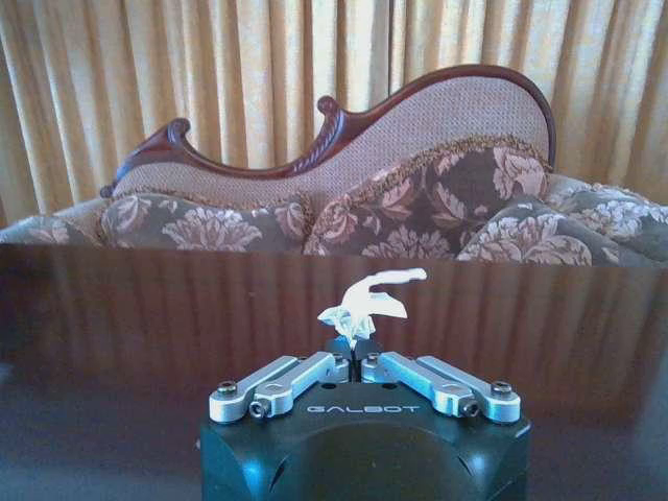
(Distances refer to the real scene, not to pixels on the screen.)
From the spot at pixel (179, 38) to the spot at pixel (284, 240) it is 4.1 ft.
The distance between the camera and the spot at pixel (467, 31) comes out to 6.0 ft.
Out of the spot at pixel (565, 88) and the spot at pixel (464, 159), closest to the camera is the spot at pixel (464, 159).
